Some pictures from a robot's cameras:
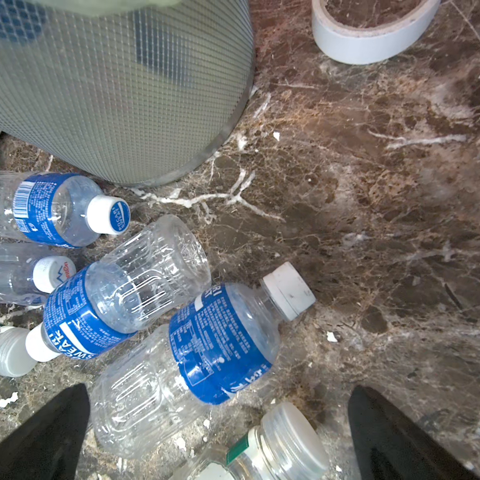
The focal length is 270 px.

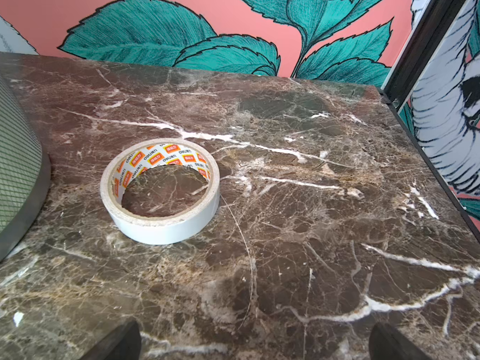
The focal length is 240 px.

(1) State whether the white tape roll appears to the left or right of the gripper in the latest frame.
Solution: left
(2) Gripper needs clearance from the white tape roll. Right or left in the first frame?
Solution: left
